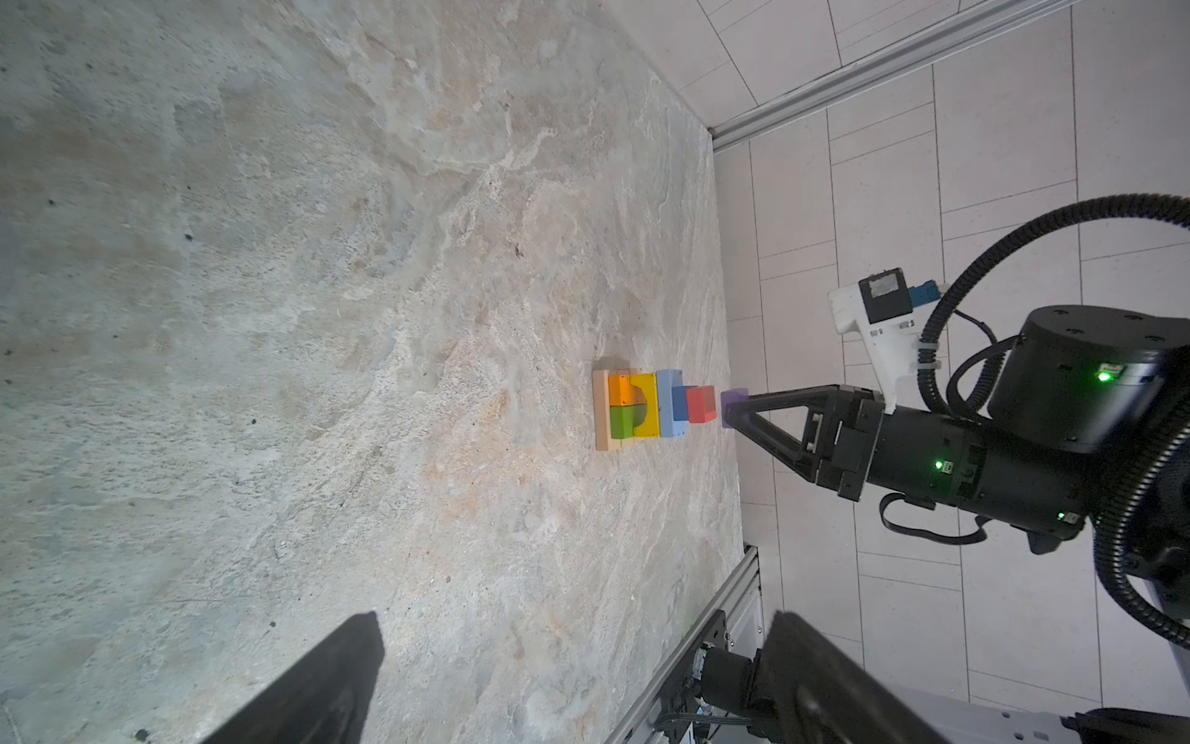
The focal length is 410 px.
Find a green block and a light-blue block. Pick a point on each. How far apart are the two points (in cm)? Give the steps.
Green block: at (625, 414), depth ≈ 40.8 cm
Light-blue block: at (667, 376), depth ≈ 39.4 cm
Difference across the image ≈ 5.1 cm
Depth difference = 40.8 - 39.4 = 1.4 cm
Total distance = √(difference across the image² + depth difference²) = √(5.1² + 1.4²) = 5.3 cm
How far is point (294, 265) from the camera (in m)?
0.216
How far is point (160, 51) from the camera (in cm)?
18.0
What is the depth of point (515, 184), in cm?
34.6
